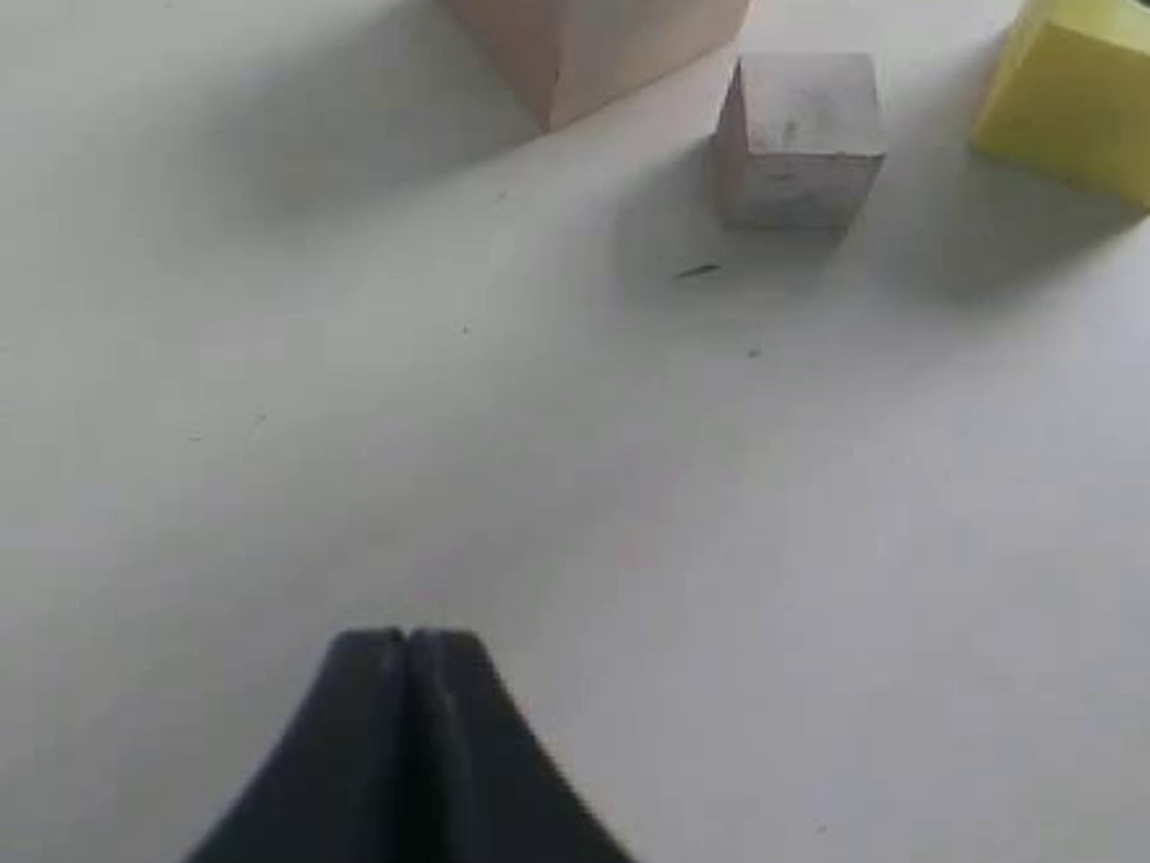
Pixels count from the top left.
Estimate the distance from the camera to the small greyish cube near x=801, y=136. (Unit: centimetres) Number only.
38.2

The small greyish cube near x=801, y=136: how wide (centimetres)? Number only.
5.4

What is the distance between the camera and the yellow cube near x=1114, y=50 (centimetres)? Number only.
37.3

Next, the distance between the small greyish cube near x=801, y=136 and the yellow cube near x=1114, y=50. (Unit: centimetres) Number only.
9.0

